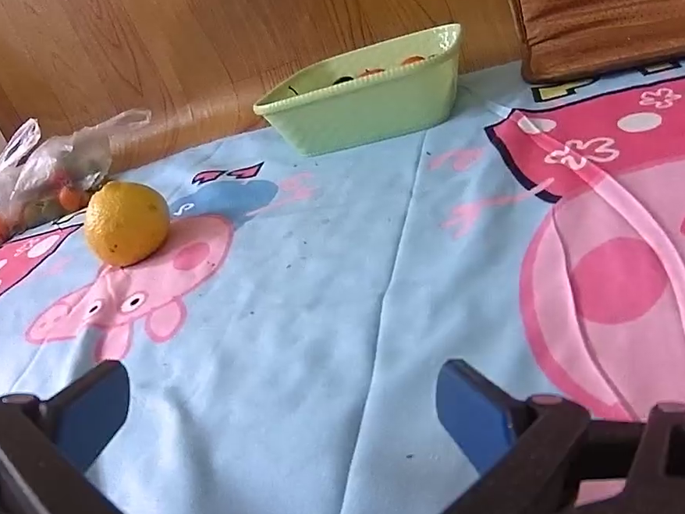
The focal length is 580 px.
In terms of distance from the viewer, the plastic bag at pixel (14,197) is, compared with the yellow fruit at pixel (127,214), farther.
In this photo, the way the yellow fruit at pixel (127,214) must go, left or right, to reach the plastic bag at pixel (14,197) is left.
